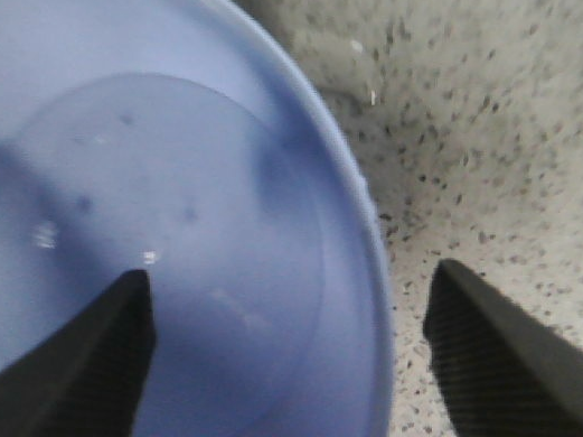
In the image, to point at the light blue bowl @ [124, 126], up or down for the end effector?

up

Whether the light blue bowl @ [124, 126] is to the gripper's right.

no

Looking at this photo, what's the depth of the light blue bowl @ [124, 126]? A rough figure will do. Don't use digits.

seven inches

